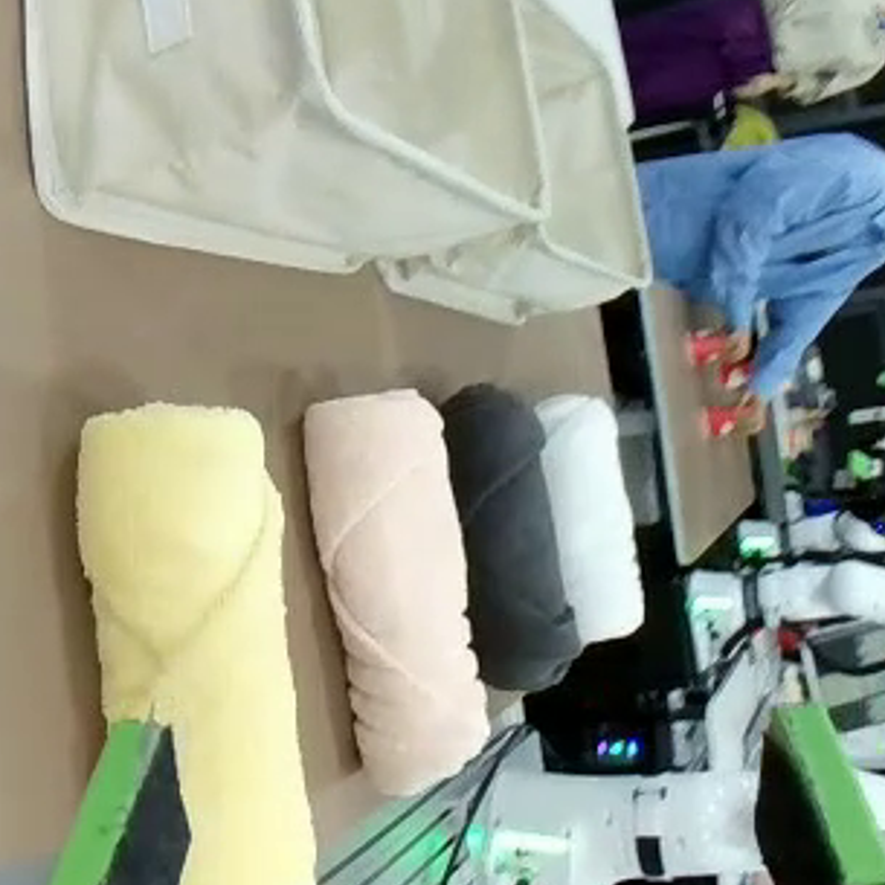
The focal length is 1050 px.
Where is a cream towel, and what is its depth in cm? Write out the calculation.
Position in the image: (390, 544)
Endpoints: (363, 398), (433, 781)
Size in pixels = √((433 − 363)² + (781 − 398)²) = 389 px
Real size ≈ 20.6 cm
Distance = focal length × real size ÷ size in pixels = 1050 × 20.6 ÷ 389 = 55.6 cm
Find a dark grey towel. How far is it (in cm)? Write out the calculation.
Position in the image: (526, 639)
Endpoints: (481, 387), (535, 687)
Size in pixels = √((535 − 481)² + (687 − 387)²) = 305 px
Real size ≈ 20.7 cm
Distance = focal length × real size ÷ size in pixels = 1050 × 20.7 ÷ 305 = 71.3 cm
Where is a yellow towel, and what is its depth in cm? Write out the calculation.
Position in the image: (178, 500)
Endpoints: (103, 699), (291, 680)
Size in pixels = √((291 − 103)² + (699 − 680)²) = 189 px
Real size ≈ 7.4 cm
Distance = focal length × real size ÷ size in pixels = 1050 × 7.4 ÷ 189 = 41.1 cm
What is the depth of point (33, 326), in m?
0.393
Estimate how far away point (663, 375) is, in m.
2.102
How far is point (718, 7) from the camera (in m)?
3.279
